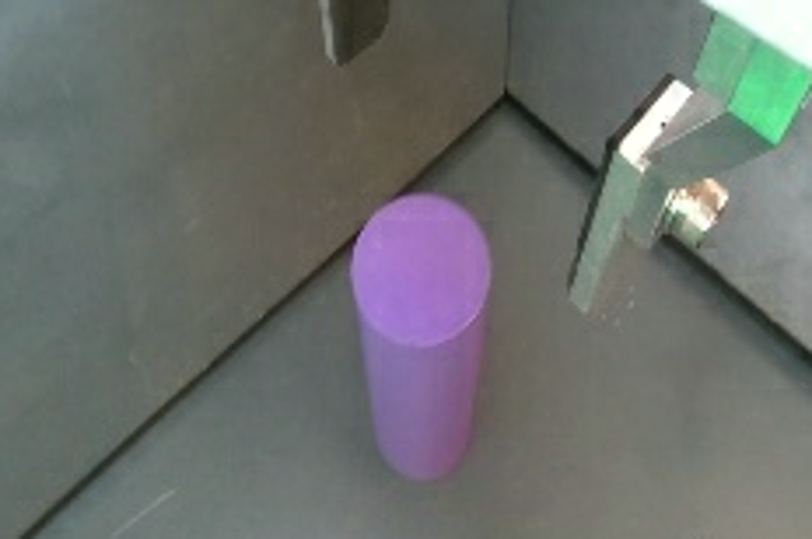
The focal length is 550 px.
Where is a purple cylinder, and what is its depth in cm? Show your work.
Position in the image: (421, 271)
Edge pixels: (362, 336), (484, 336)
Apparent size = 484 - 362 = 122 px
True size ~ 4.4 cm
Depth = focal length * true size / apparent size = 550 * 4.4 / 122 = 19.8 cm
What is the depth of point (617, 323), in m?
0.302
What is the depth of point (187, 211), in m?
0.271
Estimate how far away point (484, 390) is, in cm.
28.4
